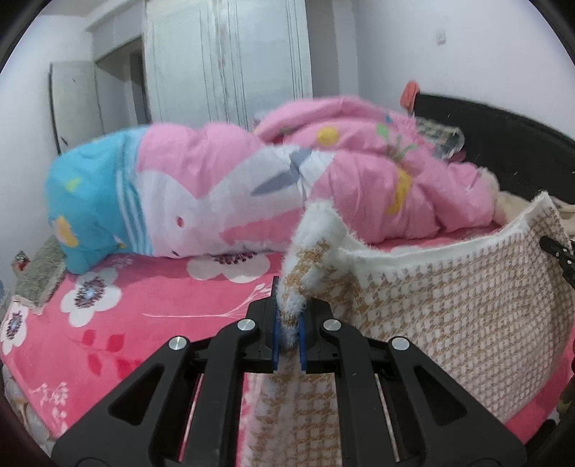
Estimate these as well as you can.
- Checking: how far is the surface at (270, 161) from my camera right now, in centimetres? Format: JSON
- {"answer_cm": 39.0}
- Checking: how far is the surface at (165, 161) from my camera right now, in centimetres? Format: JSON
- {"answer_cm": 38.4}
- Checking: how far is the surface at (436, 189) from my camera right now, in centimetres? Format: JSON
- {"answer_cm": 43.7}
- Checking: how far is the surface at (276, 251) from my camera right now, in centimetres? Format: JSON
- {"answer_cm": 46.2}
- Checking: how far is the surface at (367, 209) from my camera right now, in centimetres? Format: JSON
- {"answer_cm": 43.8}
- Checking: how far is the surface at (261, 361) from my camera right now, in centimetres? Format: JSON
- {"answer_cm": 6.4}
